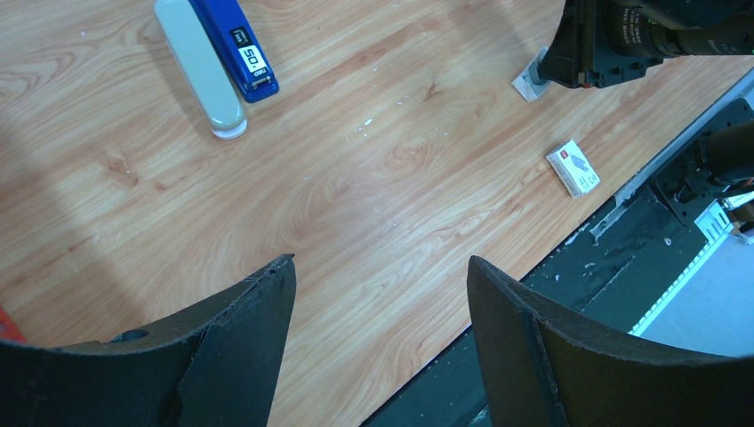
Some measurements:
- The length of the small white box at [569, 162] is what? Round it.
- About 5 cm.
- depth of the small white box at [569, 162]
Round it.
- About 39 cm.
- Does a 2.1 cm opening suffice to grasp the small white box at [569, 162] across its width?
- Nope.
